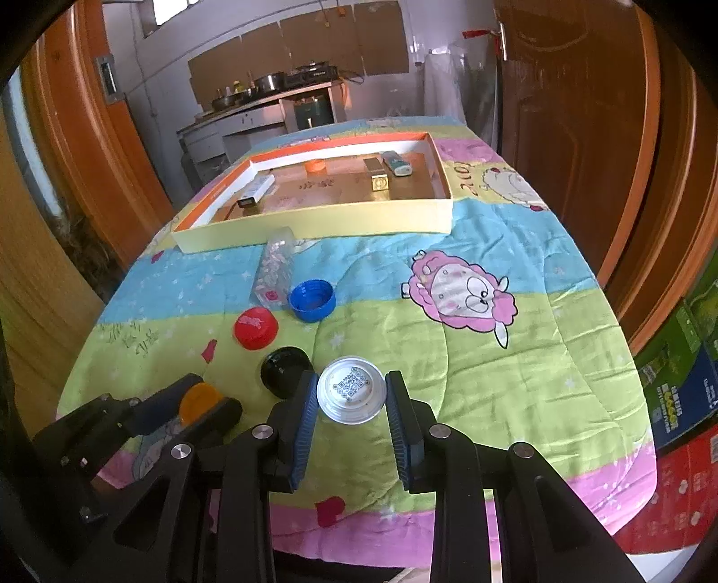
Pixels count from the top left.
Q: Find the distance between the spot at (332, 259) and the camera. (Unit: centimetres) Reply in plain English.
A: The spot at (332, 259) is at a depth of 22 cm.
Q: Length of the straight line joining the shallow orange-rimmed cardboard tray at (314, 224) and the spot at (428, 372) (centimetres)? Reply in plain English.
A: The straight-line distance between the shallow orange-rimmed cardboard tray at (314, 224) and the spot at (428, 372) is 16 cm.
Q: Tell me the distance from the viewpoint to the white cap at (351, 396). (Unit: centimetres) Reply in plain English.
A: The white cap at (351, 396) is at a depth of 11 cm.
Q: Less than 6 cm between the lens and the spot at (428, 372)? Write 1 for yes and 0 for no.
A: 0
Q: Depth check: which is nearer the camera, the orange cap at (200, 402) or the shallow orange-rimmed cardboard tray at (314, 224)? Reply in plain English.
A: Comparing the orange cap at (200, 402) with the shallow orange-rimmed cardboard tray at (314, 224), the nearer to the camera is the orange cap.
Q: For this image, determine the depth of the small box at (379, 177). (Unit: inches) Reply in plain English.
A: In this image, the depth of the small box at (379, 177) is roughly 11 in.
